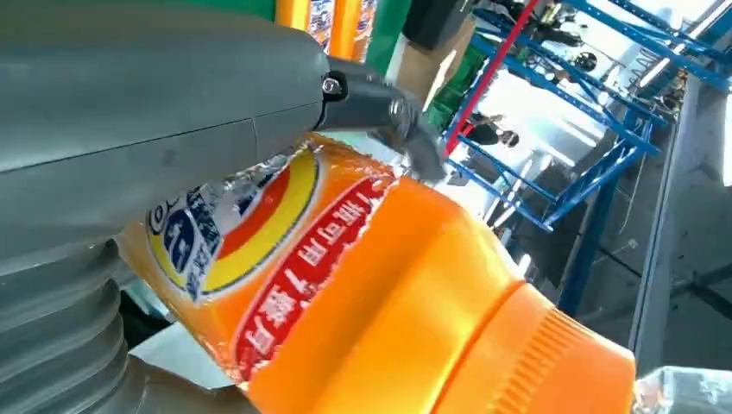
The scene depth at the point at (415, 80) is 104.0 cm.
From the point at (315, 21) to the point at (415, 80) it is 61.0 cm.
The camera's distance to the point at (315, 21) comes out to 47.4 cm.
